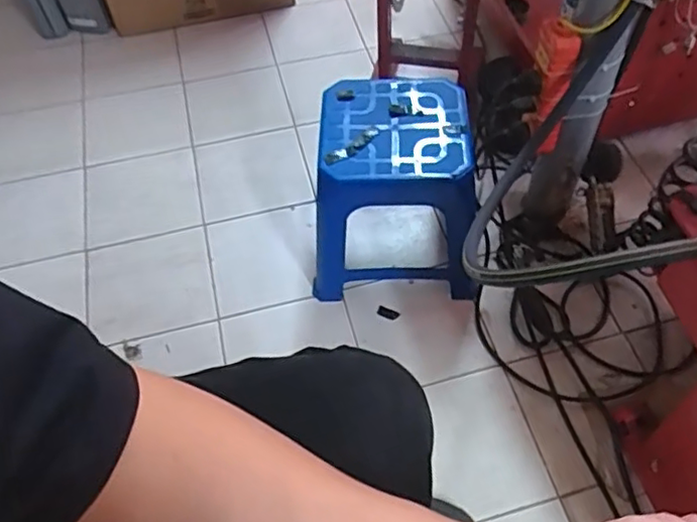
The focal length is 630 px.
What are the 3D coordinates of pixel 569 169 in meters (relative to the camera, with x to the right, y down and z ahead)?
(0.358, -0.148, 1.005)

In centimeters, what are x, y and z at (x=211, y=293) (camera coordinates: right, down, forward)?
(-23.1, 5.5, 109.2)

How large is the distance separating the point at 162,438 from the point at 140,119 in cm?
119.3

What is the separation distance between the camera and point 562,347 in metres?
0.950

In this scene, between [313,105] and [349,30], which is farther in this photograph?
[349,30]

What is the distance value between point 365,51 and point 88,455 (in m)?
1.332

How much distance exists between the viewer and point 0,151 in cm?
135.8

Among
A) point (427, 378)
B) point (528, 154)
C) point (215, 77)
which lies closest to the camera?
point (528, 154)

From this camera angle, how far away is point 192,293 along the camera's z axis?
1.093m

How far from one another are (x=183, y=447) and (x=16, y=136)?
4.254 feet

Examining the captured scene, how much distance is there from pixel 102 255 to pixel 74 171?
0.754ft

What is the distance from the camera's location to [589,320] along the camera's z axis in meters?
0.987

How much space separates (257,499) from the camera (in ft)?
0.889

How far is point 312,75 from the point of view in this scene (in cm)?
142.0

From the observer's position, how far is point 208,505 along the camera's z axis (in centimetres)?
26.6

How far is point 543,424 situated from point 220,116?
87.6 cm

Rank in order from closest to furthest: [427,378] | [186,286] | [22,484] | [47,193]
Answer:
[22,484]
[427,378]
[186,286]
[47,193]

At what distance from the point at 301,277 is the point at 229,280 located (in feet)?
0.411

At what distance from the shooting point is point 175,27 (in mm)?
1524

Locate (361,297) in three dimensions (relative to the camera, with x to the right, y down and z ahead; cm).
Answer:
(2.2, 6.1, 104.4)

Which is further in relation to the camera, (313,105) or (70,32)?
(70,32)

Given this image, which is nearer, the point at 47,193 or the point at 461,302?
the point at 461,302

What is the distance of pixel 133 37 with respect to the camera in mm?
1504
